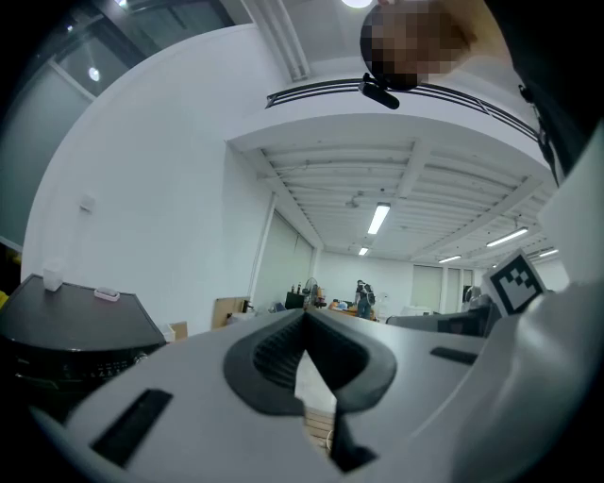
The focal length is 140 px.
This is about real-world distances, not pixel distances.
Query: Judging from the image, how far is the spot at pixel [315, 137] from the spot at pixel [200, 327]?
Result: About 6.8 feet.
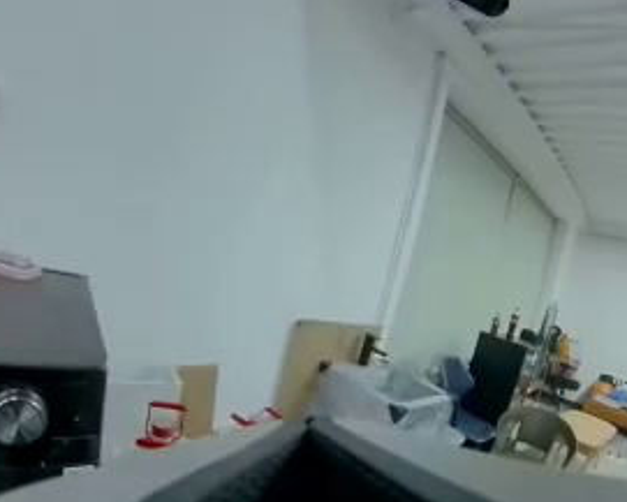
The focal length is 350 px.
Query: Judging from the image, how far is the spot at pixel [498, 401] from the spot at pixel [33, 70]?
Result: About 9.6 feet.
